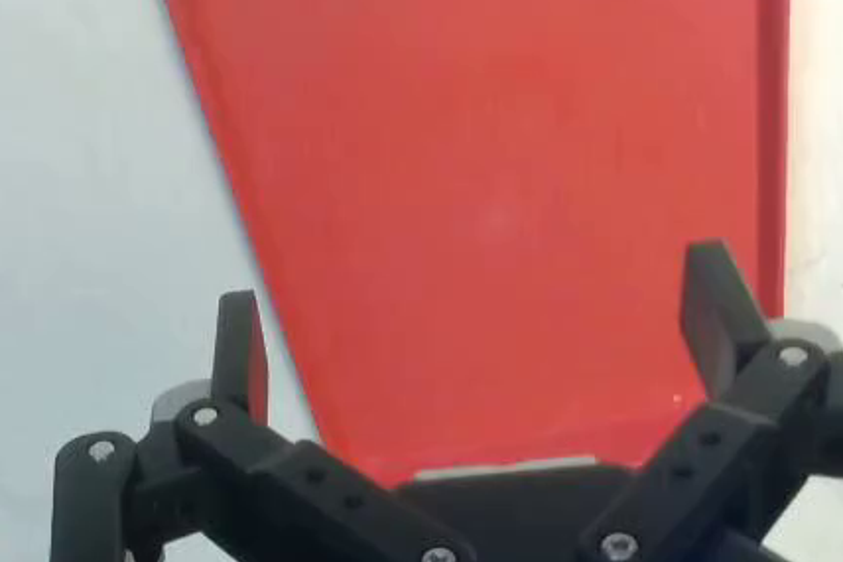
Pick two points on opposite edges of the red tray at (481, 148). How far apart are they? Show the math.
Physical span ≈ 26.8 cm
Edge pixels: (243, 216), (782, 216)
Span in pixels = 782 - 243 = 539 px
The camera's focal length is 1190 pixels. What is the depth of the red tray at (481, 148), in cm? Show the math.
Distance from the camera = focal length * physical span / span in pixels = 1190 * 26.8 / 539 = 59.2 cm
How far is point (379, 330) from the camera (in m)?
0.661
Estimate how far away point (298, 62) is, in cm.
54.7
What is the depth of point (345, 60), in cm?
54.7
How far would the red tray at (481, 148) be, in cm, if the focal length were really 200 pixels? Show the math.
Distance from the camera = focal length * physical span / span in pixels = 200 * 26.8 / 539 = 9.9 cm
